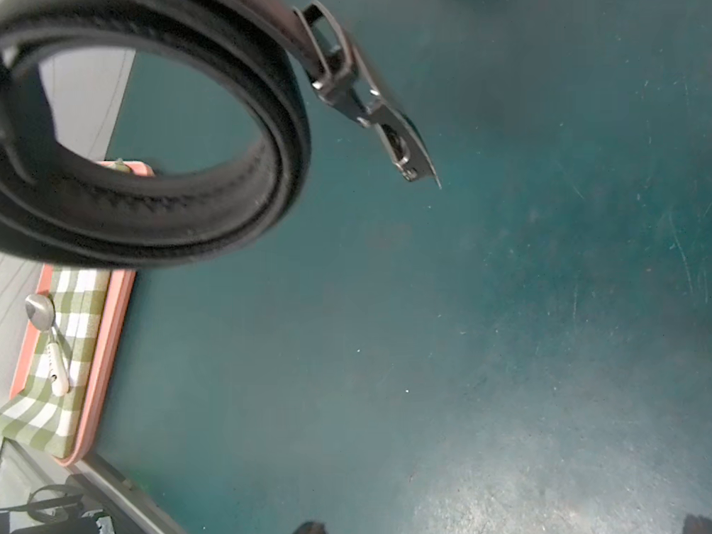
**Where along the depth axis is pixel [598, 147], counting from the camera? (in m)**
~0.248m.

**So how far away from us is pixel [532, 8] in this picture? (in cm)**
~30.2cm.

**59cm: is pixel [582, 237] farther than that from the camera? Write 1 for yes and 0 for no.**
0

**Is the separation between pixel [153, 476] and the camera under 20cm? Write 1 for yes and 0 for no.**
0

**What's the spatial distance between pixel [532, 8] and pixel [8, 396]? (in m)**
~0.787m.

